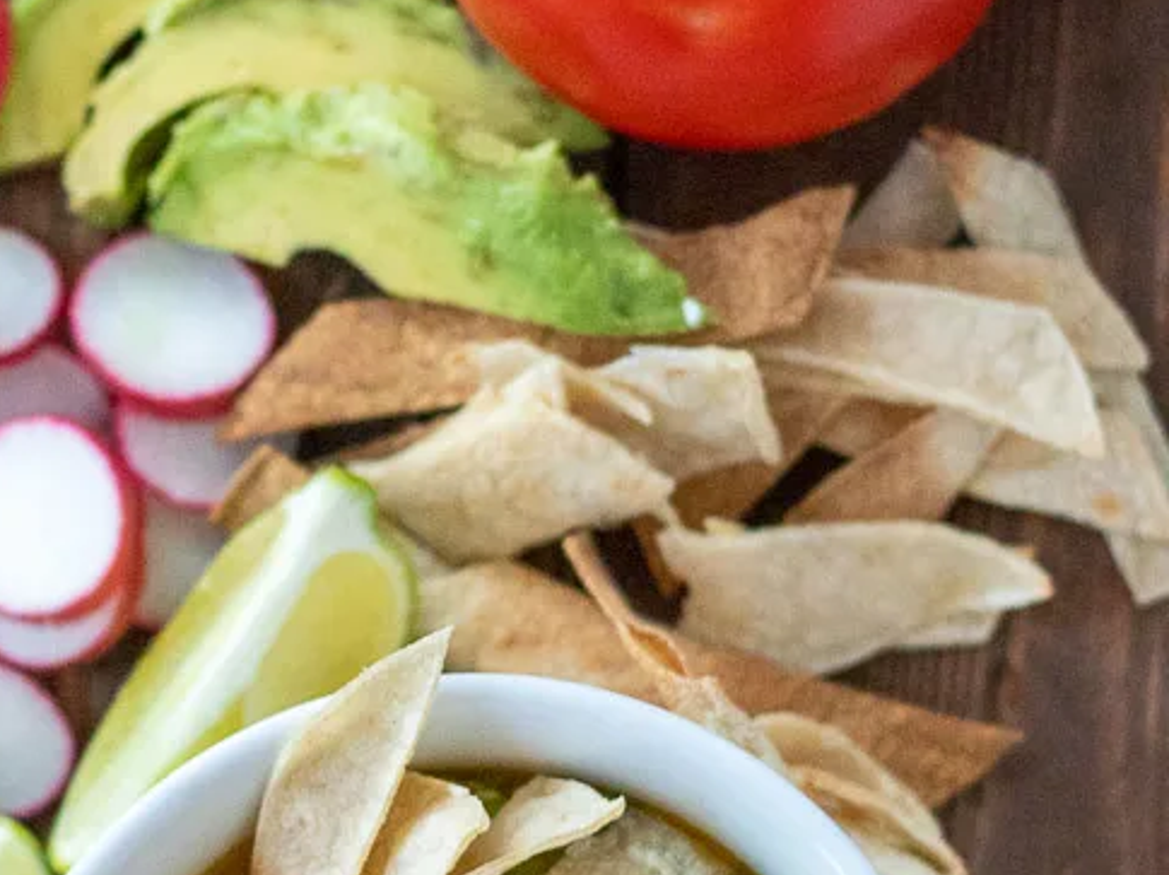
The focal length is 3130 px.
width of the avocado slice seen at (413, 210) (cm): 2.4
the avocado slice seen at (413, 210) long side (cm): 6.8
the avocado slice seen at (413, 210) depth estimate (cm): 39.9
